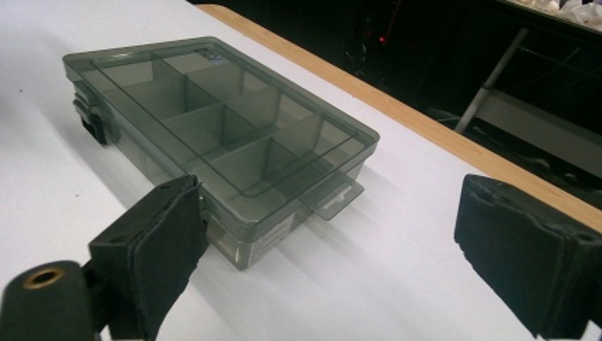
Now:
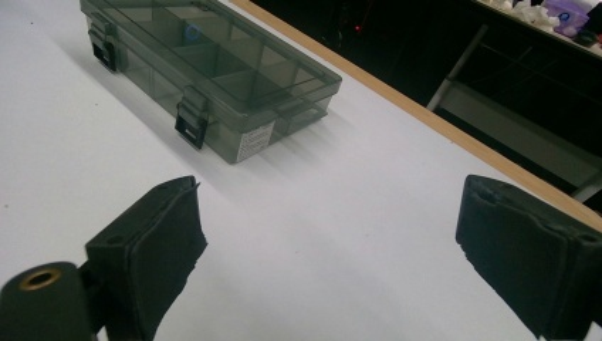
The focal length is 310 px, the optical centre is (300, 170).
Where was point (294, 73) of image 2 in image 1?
[318, 129]
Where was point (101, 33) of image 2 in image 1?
[85, 105]
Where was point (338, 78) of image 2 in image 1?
[376, 137]
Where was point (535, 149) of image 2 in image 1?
[592, 160]
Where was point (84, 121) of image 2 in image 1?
[57, 224]
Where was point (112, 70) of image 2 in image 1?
[102, 143]
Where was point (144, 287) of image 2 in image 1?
on the gripper
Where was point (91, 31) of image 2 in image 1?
[76, 102]
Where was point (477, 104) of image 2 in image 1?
[519, 113]
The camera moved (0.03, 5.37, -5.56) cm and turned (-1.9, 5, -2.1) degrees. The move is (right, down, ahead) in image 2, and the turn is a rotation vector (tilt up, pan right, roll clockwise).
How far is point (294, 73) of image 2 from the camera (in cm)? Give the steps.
In image 1: (318, 129)
Lens distortion: small
Without the rotation = (318, 129) rotated by (1.9, -5, 2.1) degrees = (293, 119)
Parallax in y = 119 - 73 = 46 px
Pixels from centre = 119 - 170 = -51 px
Depth = (focal length * move down - pixels from centre * move ahead) / parallax = (310 * 5.37 - (-51) * (-5.56)) / 46 = (1664.7 - 283.56) / 46 = 1381.14 / 46 = 30.0 cm
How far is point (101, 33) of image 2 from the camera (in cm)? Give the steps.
In image 1: (85, 105)
Lens distortion: small
Without the rotation = (85, 105) rotated by (1.9, -5, 2.1) degrees = (43, 80)
Parallax in x = 43 - 101 = -58 px
Pixels from centre = 43 - 300 = -257 px
Depth = (focal length * move right - pixels from centre * move ahead) / parallax = (310 * 0.03 - (-257) * (-5.56)) / (-58) = (9.3 - 1428.92) / (-58) = -1419.62 / (-58) = 24.5 cm
